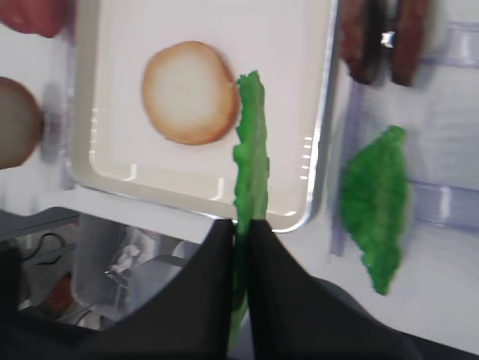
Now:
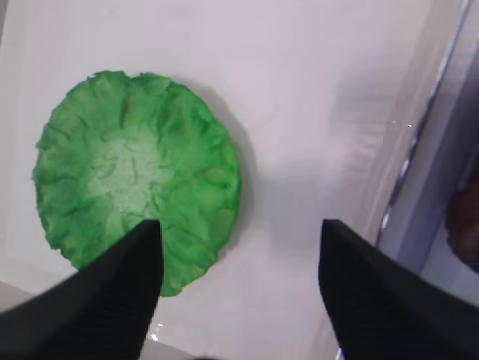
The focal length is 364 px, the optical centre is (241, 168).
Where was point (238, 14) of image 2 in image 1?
out of view
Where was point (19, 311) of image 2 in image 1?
on the gripper
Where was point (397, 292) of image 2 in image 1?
on the gripper
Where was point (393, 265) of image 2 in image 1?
on the gripper
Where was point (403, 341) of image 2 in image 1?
on the gripper
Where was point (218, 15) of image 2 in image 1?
out of view
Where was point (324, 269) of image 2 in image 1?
on the gripper
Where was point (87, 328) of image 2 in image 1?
on the gripper
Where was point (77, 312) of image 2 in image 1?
on the gripper
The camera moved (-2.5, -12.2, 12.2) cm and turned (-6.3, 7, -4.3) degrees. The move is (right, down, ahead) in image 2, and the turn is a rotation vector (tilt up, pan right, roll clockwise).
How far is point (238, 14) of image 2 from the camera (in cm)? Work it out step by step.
In image 1: out of view, so can't triangulate
Depth: about 19.6 cm
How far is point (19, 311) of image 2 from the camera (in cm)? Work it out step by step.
In image 1: it moves with the camera, so can't triangulate
Depth: about 6.8 cm
